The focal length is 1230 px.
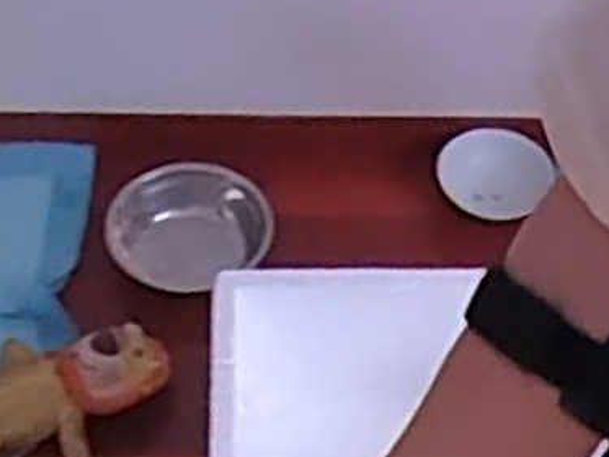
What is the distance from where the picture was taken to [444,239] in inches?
67.08

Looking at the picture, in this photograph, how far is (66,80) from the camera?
1.548 m

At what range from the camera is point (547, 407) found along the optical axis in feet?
1.367

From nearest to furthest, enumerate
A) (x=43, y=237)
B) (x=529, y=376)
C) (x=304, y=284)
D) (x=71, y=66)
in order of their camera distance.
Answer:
(x=529, y=376) < (x=304, y=284) < (x=71, y=66) < (x=43, y=237)

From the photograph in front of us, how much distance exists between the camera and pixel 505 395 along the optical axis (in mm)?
420

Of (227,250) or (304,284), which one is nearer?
(304,284)

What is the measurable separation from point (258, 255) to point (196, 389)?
20.6 centimetres

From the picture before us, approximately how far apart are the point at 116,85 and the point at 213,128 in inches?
8.73

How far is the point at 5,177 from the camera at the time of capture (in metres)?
1.752

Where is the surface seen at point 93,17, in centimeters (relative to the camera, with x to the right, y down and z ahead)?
(-24.3, -24.3, 141.6)

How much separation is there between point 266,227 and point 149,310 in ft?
0.693

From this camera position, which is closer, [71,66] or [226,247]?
[71,66]

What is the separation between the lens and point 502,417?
1.378 ft

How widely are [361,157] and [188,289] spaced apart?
331 millimetres

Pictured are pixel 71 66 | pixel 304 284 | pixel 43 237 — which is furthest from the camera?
pixel 43 237

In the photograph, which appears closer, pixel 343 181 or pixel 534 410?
pixel 534 410

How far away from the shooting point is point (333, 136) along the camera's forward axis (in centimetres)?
178.2

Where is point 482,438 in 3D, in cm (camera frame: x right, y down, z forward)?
(6.1, 7.2, 42.2)

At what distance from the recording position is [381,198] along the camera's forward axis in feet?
5.655

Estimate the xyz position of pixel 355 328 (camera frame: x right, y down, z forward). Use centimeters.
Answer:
(5.6, 11.1, 135.6)

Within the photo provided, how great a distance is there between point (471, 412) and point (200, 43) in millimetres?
1139

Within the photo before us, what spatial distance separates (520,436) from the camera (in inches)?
16.53

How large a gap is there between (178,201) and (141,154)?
107 millimetres
